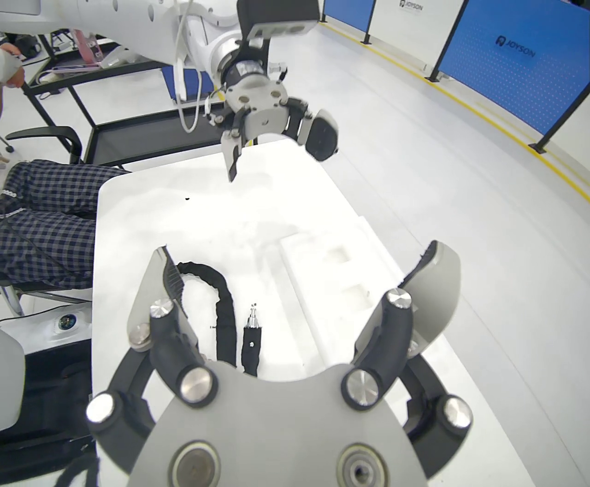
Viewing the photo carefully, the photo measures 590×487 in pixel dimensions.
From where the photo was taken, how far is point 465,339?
0.944 m

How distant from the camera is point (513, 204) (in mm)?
1426

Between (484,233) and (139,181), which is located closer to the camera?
(139,181)

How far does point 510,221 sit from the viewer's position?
133.8 cm

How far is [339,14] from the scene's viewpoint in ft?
10.853

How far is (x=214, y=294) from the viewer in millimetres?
428

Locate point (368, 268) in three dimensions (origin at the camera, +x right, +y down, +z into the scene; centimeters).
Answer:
(16.2, 6.9, 43.8)

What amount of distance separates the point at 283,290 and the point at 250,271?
0.256 feet

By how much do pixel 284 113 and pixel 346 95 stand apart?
2.322m

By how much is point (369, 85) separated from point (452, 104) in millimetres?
907

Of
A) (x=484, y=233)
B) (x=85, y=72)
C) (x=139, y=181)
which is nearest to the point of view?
(x=139, y=181)

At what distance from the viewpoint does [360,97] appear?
7.003 ft

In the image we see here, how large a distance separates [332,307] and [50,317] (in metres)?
0.825

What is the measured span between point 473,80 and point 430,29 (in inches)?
32.38

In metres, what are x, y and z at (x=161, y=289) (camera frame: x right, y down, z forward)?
(-0.053, 0.023, 0.090)

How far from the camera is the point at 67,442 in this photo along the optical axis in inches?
19.37

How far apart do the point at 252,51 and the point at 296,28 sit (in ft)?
0.299

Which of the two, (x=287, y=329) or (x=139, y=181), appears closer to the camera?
(x=287, y=329)

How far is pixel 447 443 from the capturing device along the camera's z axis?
0.054m

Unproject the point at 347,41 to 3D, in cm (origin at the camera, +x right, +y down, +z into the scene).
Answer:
(88.9, -287.6, 311.8)

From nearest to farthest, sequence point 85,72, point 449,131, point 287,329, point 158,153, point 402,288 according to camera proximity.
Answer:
point 402,288, point 287,329, point 85,72, point 158,153, point 449,131

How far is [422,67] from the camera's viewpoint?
8.579 feet

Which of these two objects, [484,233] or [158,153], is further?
[484,233]
